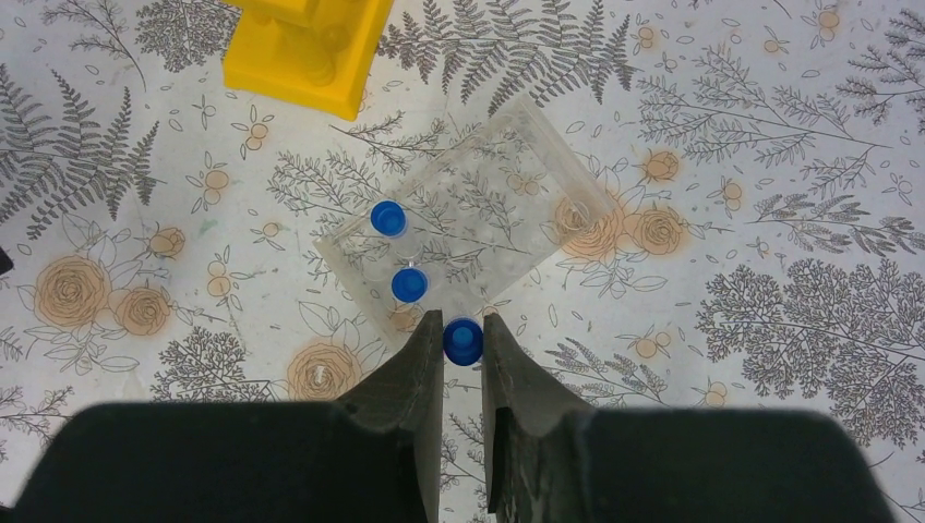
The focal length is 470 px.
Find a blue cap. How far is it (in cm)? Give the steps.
Position in the image: (464, 331)
Edge pixels: (463, 318), (463, 365)
Apparent span = 365 - 318 = 47 px
True span ~ 1.3 cm
Depth = focal length * true span / apparent span = 470 * 1.3 / 47 = 13.0 cm
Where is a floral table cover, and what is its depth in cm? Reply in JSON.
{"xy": [733, 299], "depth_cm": 26.9}
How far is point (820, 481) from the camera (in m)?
0.030
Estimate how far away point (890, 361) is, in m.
0.268
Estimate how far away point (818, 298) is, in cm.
27.1
